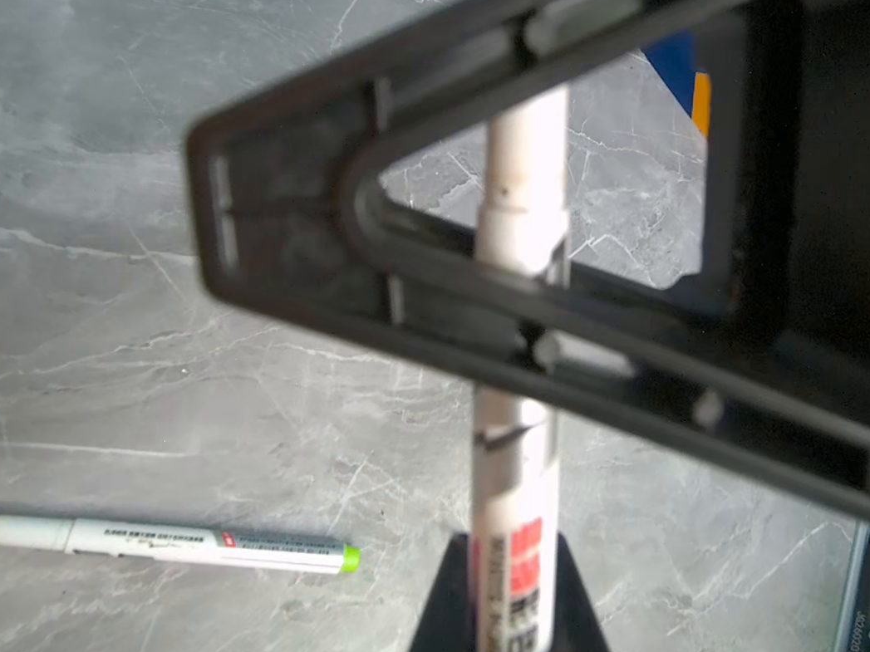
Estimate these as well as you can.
> How far forward until the jaws are level with the white pen at pixel (115, 537)? A rough figure will do.
7 cm
> sideways offset the white pen at pixel (115, 537) vs gripper
1. right by 13 cm
2. left by 13 cm
2.
